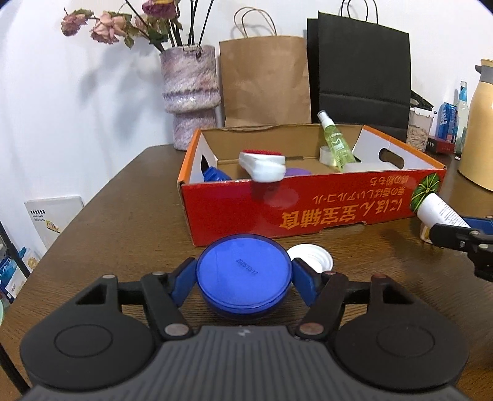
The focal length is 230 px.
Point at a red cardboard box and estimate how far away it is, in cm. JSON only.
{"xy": [305, 204], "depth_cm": 21.0}
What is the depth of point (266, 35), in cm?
46.2
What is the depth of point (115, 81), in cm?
51.0
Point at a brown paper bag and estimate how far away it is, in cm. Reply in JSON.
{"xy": [264, 71], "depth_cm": 45.9}
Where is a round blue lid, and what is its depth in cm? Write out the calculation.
Position in the image: (243, 272)
Opposite edges: (197, 274), (291, 274)
Span in the image = 291 − 197 = 94 px
Real span ≈ 6.0 cm
Distance = focal length × real span ÷ span in the image = 230 × 6.0 ÷ 94 = 14.7 cm
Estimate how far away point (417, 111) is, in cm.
43.3
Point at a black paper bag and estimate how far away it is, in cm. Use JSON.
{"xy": [358, 61], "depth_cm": 39.6}
